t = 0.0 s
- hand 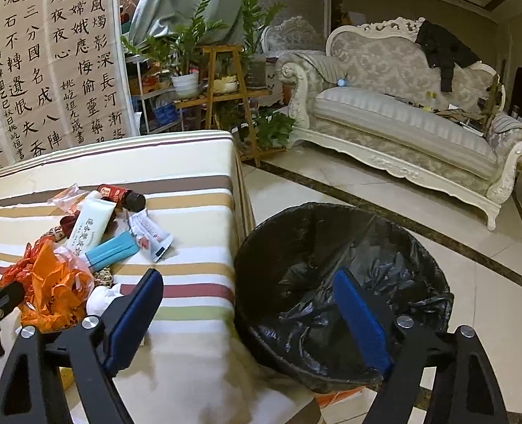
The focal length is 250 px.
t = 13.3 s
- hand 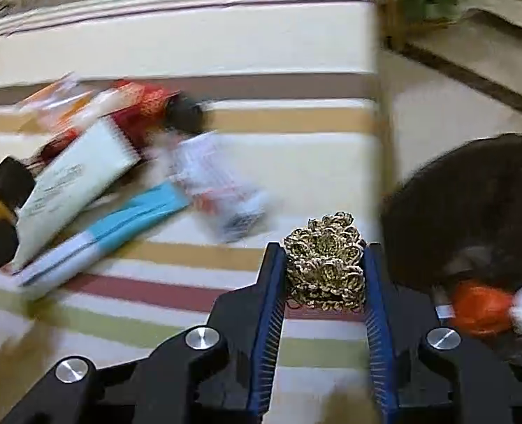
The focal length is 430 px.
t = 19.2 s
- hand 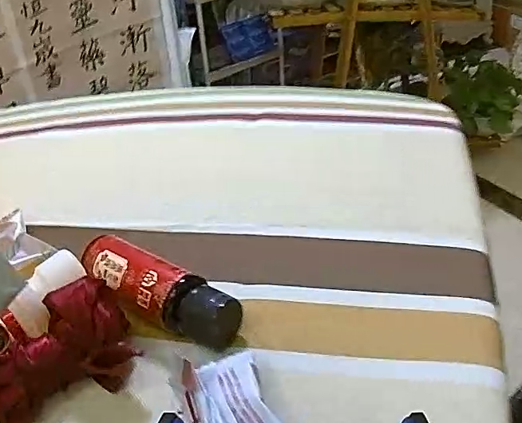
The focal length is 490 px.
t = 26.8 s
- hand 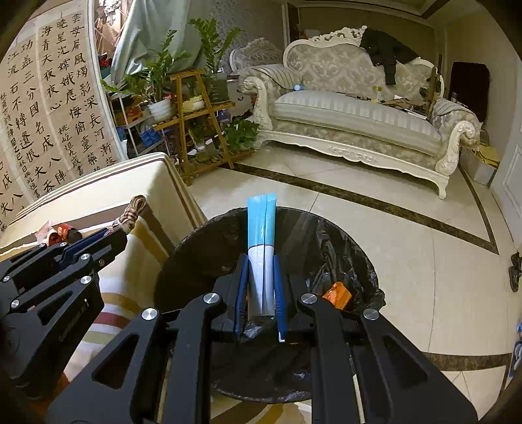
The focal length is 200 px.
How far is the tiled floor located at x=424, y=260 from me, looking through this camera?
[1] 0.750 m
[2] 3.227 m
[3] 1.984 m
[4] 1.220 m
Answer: [1] 0.750 m
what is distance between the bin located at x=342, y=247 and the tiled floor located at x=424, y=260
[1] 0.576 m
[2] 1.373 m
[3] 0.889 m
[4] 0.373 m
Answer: [3] 0.889 m
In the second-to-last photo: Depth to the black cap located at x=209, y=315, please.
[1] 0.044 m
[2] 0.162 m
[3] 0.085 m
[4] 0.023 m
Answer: [2] 0.162 m
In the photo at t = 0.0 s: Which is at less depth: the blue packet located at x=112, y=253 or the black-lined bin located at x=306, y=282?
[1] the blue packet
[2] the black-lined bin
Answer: [1] the blue packet
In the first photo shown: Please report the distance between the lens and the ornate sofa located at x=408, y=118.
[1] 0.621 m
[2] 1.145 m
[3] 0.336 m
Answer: [2] 1.145 m
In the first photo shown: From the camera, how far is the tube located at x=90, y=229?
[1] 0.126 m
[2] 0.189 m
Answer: [2] 0.189 m
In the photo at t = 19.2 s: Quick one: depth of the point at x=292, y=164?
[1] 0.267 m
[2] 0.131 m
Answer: [1] 0.267 m
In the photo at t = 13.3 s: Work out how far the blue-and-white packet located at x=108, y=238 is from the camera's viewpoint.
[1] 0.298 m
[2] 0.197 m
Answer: [2] 0.197 m
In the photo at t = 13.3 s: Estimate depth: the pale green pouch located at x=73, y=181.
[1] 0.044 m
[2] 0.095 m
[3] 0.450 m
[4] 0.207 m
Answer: [4] 0.207 m
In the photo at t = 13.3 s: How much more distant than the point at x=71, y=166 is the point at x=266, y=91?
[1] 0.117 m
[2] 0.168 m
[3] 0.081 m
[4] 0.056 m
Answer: [4] 0.056 m
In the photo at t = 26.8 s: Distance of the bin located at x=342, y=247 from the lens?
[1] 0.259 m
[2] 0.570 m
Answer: [1] 0.259 m
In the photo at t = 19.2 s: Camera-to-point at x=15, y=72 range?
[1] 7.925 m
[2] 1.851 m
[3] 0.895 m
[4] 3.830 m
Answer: [3] 0.895 m
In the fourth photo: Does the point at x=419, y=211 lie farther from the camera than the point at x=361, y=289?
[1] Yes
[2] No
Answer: [1] Yes
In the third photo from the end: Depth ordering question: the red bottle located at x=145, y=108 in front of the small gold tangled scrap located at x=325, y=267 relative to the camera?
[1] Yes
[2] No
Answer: [2] No
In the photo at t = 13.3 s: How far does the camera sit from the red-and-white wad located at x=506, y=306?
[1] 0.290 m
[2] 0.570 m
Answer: [1] 0.290 m
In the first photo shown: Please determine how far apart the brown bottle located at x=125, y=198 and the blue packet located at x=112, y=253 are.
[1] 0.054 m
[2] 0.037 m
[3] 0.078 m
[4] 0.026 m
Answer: [3] 0.078 m
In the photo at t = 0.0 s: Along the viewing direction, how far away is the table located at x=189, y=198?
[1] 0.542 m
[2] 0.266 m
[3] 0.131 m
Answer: [2] 0.266 m
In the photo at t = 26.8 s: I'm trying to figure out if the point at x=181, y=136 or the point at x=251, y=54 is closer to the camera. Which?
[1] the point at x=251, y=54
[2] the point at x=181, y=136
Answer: [2] the point at x=181, y=136
